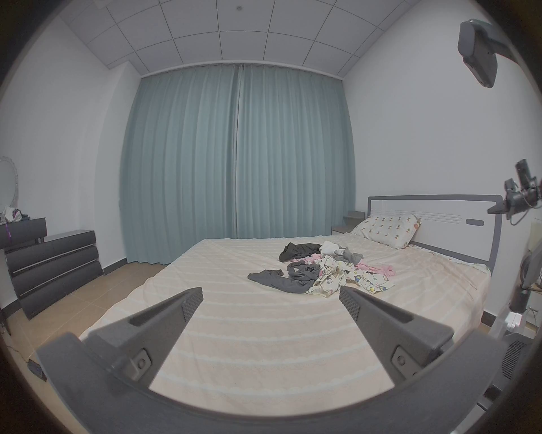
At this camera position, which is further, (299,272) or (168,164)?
(168,164)

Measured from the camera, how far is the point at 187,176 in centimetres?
160.0

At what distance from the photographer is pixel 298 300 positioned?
49.3 centimetres

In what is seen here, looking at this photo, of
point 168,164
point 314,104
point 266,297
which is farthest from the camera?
point 314,104

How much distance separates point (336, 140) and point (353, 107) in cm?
64.2

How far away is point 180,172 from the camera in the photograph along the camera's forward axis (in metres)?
1.582

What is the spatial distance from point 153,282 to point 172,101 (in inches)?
88.04

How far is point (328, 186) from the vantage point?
1.886 metres

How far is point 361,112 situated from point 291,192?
1.540 m

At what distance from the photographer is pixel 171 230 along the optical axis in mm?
1626

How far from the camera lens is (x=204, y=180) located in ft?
5.361

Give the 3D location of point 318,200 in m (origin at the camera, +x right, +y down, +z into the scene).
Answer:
(0.637, -0.211, 1.873)

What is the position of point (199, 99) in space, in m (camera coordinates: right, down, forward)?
(-0.940, -1.561, 1.511)

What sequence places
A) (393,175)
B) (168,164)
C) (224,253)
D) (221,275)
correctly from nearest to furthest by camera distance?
(221,275), (224,253), (393,175), (168,164)

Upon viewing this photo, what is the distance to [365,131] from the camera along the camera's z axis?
1572 millimetres

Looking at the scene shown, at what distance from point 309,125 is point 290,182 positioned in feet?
2.867

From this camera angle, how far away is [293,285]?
563mm

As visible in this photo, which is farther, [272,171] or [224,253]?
[272,171]

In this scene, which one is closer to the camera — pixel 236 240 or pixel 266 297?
pixel 266 297

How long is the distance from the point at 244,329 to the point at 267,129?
195.8 centimetres

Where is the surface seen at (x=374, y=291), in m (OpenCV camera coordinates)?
(0.431, 0.309, 0.486)

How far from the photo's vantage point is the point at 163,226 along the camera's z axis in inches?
63.16

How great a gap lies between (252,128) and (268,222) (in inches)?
46.98
